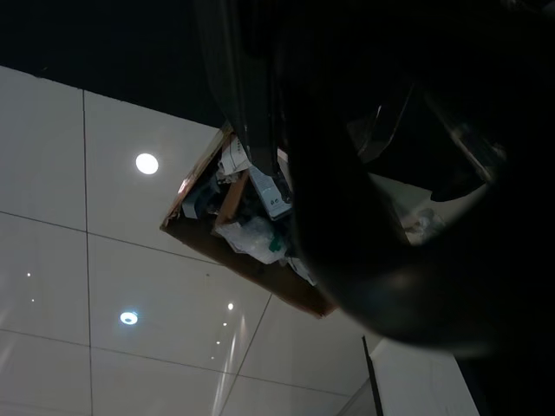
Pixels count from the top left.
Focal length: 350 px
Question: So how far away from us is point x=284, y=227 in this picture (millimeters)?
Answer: 655 millimeters

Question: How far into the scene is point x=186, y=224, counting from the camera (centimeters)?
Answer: 69.7 centimeters

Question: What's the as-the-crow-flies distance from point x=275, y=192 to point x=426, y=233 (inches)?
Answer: 18.0 inches

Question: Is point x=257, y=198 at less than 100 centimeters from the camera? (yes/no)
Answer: yes

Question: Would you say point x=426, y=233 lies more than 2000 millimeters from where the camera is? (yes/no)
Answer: no

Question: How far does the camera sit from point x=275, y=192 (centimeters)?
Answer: 63.1 centimeters

